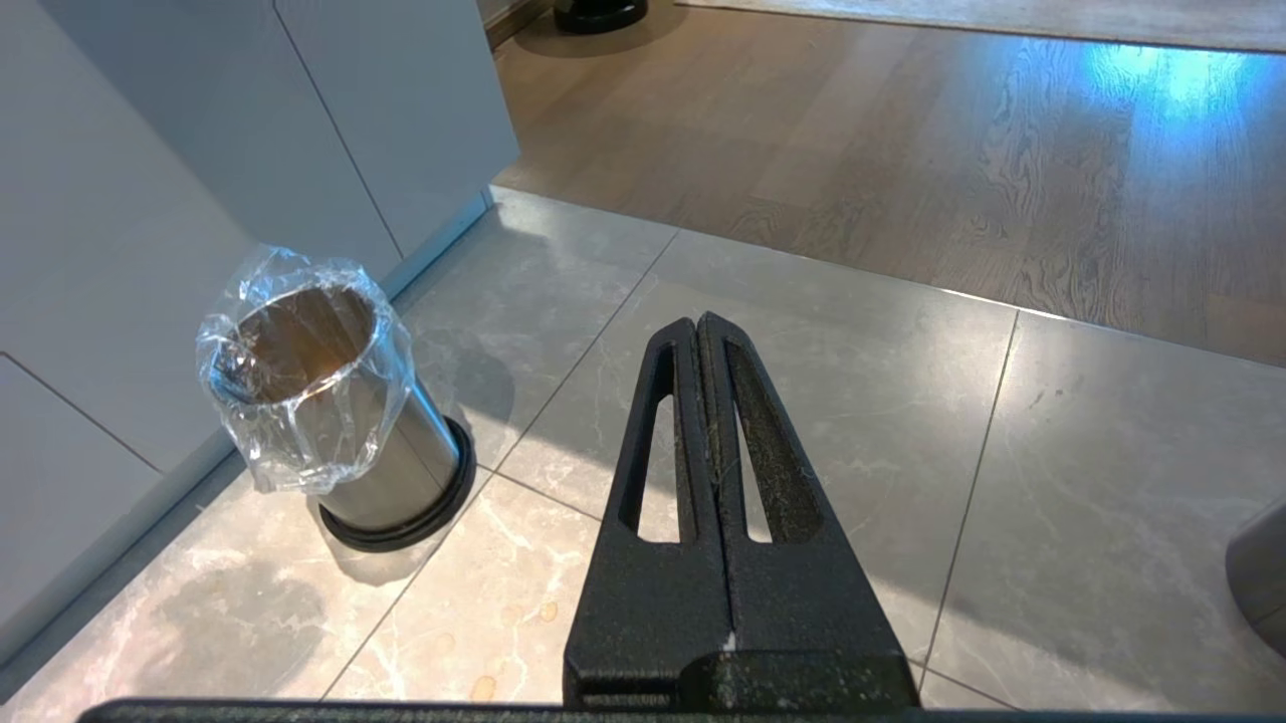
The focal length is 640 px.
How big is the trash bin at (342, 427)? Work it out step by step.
Real size ≈ 40.4 cm
Edge pixels: (246, 263), (411, 543)
Size in pixels = sqrt((411 - 246)^2 + (543 - 263)^2) = 325 px
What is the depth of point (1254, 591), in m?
0.67
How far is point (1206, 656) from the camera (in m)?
0.65
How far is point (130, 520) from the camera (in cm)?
85.7
